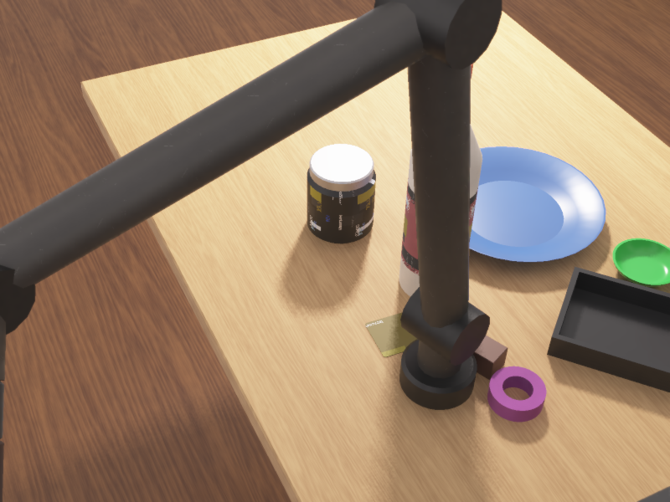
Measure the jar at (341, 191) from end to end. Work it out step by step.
Real span ≈ 12.0 cm
Edges: (341, 144), (341, 243)
Span in pixels = 243 - 144 = 99 px
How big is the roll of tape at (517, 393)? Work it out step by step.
Real span ≈ 5.8 cm
Edges: (488, 388), (544, 399)
Span in pixels = sqrt((544 - 488)^2 + (399 - 388)^2) = 57 px
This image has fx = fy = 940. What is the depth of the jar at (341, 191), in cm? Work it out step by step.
Distance = focal length * real span / span in pixels = 940 * 12.0 / 99 = 113.9 cm
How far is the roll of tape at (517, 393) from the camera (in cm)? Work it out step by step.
Distance = focal length * real span / span in pixels = 940 * 5.8 / 57 = 95.6 cm
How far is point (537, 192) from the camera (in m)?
1.231
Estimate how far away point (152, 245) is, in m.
2.317
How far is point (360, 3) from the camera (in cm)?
322.8
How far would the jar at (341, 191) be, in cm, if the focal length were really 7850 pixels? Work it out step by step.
Distance = focal length * real span / span in pixels = 7850 * 12.0 / 99 = 951.5 cm
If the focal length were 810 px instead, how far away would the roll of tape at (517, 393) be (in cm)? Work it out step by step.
Distance = focal length * real span / span in pixels = 810 * 5.8 / 57 = 82.4 cm
